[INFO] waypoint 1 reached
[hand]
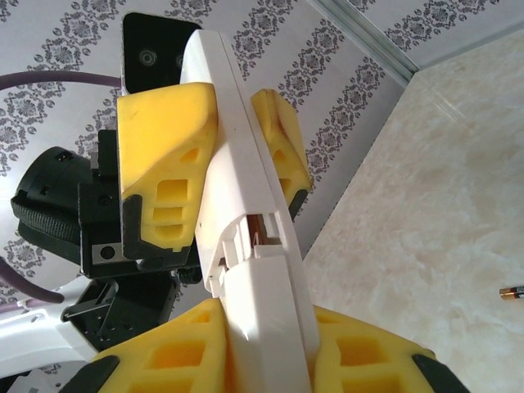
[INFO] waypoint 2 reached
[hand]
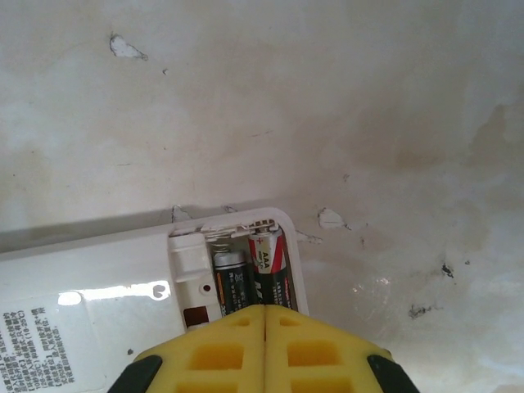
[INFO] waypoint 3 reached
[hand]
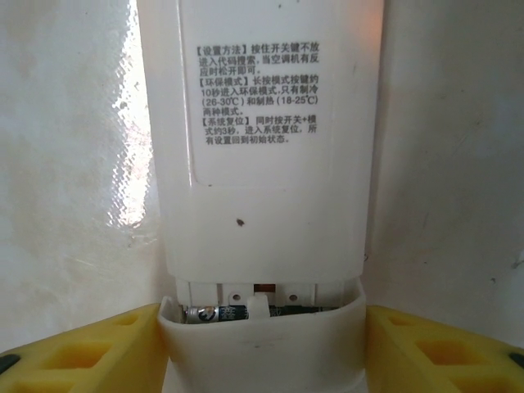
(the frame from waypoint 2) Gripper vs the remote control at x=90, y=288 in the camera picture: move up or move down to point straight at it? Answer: up
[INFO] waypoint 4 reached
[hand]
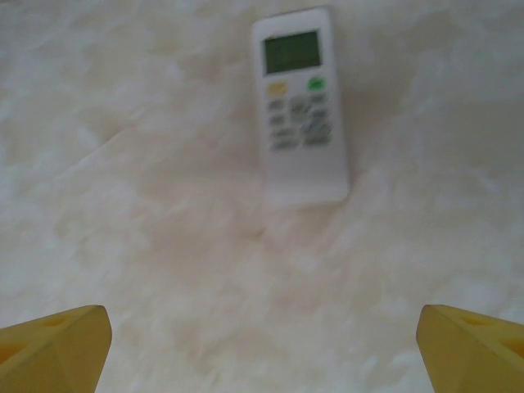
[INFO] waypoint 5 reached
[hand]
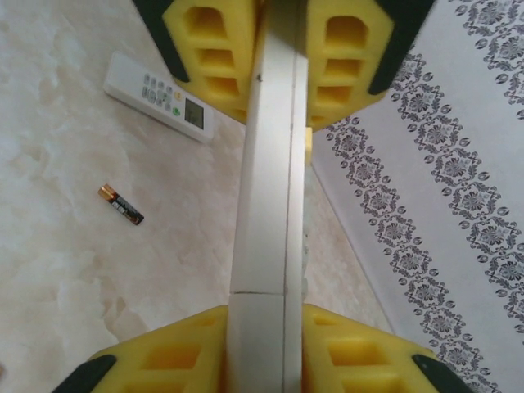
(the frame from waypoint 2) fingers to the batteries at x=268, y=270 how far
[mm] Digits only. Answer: 15
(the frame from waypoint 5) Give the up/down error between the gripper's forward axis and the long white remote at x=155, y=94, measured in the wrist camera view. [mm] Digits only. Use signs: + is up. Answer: +24
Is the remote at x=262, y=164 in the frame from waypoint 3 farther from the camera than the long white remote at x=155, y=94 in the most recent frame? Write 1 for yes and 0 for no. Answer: 0
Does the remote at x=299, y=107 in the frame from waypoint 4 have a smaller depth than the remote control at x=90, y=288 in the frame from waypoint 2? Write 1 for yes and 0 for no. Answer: 0
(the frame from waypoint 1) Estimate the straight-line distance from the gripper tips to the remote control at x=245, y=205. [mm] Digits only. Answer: 37
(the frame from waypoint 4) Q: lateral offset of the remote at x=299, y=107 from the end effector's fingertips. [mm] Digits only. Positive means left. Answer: -24
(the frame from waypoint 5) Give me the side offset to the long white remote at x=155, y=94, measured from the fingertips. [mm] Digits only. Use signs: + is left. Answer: +115
